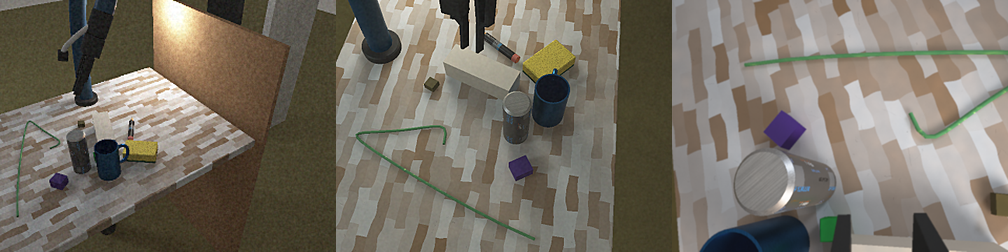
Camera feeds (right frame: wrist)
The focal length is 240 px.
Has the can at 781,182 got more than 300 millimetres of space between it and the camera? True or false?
False.
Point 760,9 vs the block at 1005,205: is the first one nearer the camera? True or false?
False.
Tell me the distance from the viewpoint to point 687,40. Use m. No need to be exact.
0.44
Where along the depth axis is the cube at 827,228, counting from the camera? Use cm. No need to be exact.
27
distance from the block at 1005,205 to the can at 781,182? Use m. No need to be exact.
0.23
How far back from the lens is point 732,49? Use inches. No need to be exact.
16
